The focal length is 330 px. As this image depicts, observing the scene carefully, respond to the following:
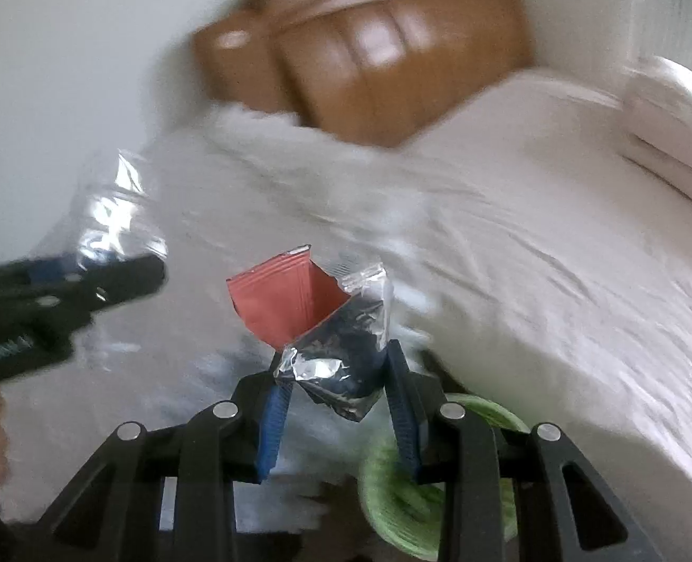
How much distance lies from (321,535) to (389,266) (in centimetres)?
88.8

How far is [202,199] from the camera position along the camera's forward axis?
0.40 m

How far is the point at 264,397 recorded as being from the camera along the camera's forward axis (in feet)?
0.30

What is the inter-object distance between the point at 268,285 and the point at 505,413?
1.519ft

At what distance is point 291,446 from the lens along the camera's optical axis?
442 mm

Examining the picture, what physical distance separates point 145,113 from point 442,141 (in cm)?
79.1

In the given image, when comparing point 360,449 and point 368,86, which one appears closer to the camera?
point 360,449

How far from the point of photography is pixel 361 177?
0.33 m

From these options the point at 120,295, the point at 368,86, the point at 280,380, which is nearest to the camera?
the point at 280,380

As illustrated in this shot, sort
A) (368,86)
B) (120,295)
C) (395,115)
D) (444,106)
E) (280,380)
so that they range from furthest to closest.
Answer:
(444,106) → (395,115) → (368,86) → (120,295) → (280,380)

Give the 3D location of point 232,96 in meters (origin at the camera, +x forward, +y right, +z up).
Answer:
(0.549, -0.227, 0.369)

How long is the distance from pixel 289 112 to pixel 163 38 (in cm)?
34.3

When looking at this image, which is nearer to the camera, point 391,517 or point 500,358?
point 391,517

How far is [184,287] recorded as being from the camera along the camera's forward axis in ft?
1.02

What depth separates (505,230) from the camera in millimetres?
654

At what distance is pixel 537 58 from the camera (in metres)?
1.12

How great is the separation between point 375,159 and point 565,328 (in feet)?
1.54

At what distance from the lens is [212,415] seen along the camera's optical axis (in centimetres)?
7.7

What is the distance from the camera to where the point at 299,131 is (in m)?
0.43

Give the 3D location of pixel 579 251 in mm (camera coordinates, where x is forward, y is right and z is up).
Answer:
(588, 523, 60)

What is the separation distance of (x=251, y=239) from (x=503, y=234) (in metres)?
0.55

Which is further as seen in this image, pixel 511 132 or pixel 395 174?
pixel 511 132

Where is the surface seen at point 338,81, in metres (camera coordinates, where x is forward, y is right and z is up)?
(0.639, -0.014, 0.452)
